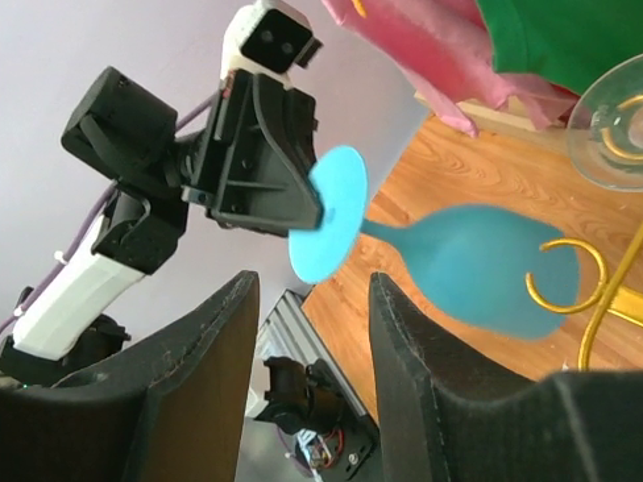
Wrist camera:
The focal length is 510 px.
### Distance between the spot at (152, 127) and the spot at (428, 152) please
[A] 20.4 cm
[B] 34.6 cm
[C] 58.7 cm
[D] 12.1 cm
[C] 58.7 cm

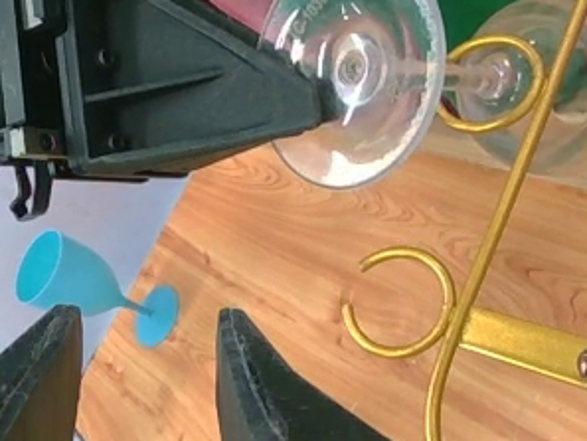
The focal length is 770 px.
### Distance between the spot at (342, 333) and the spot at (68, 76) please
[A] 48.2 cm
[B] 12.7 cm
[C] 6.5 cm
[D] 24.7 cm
[A] 48.2 cm

